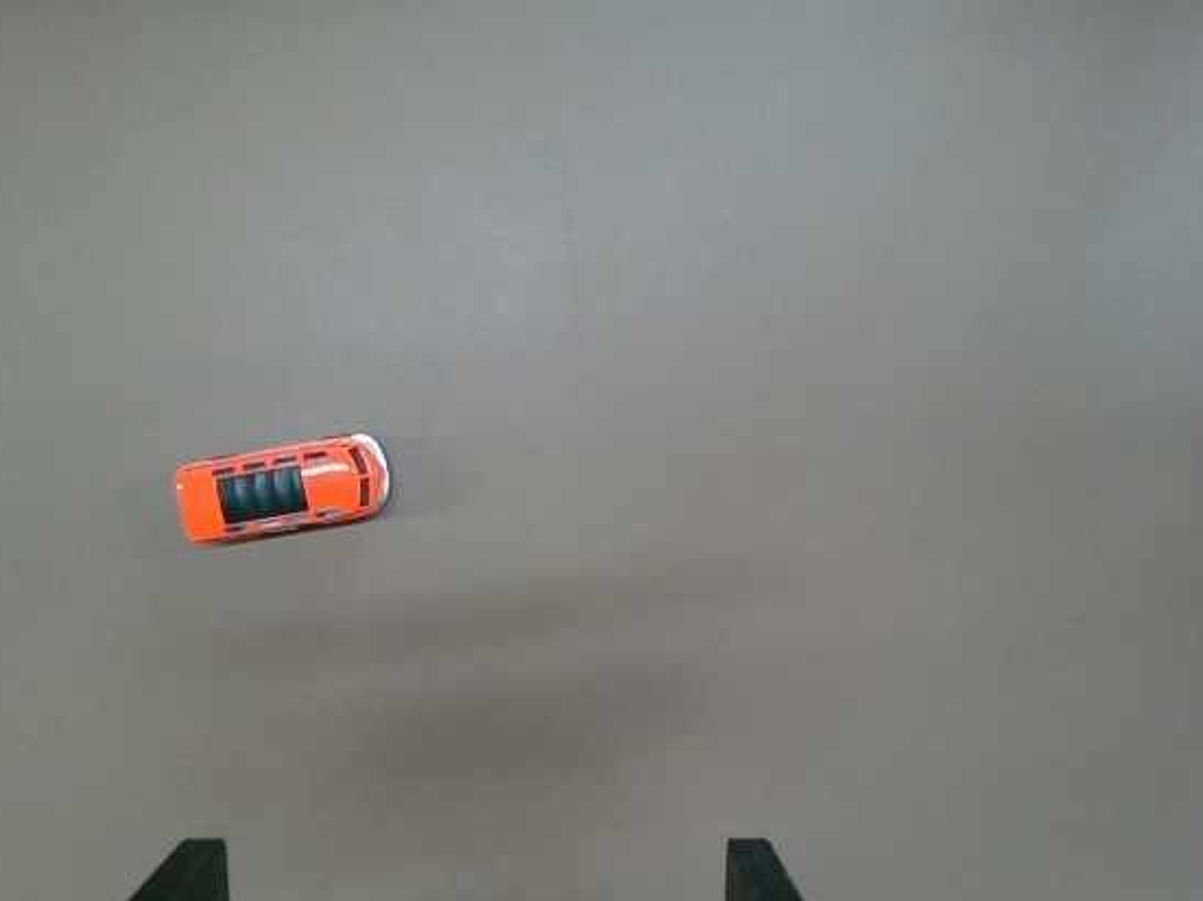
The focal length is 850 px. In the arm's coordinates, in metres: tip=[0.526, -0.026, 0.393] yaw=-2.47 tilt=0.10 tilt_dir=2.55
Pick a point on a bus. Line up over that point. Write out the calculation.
Bus: at (282, 489)
Going straight down, the gripper lands at: (499, 519)
Offset right in the image ≈ -0.127 m
Offset up in the image ≈ 0.028 m
Image right, in the arm's axes = (cos(yaw), sin(yaw)) = (cos(-2.47), sin(-2.47)) = (-0.783, -0.622)
Image up, in the arm's axes = (-sin(yaw), cos(yaw)) = (0.622, -0.783)
Move = offset right · image right + offset up · image up = -0.127 · (-0.783, -0.622) + 0.028 · (0.622, -0.783) = (0.117, 0.057) m
New position = tip + move = (0.526, -0.026) + (0.117, 0.057) = (0.643, 0.031) m
Length of the move = √(0.117² + 0.057²) = 0.130 m
Lined up before the move (within 0.02 m)? 0.130 ≥ 0.02, so no
